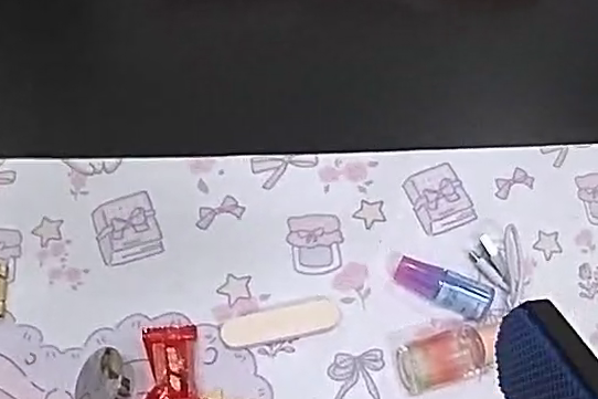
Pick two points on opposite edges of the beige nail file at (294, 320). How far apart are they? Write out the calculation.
Real span: about 6.4 cm
Endpoints: (221, 337), (339, 310)
Apparent span = sqrt((339 - 221)^2 + (337 - 310)^2) = 121 px
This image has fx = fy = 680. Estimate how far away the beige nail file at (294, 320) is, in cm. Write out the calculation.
Distance from the camera = focal length * real span / apparent span = 680 * 6.4 / 121 = 36.0 cm
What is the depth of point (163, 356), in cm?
33.4
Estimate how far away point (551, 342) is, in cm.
9.4
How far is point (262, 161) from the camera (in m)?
0.412
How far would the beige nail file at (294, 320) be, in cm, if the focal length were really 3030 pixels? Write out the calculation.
Distance from the camera = focal length * real span / apparent span = 3030 * 6.4 / 121 = 160.3 cm
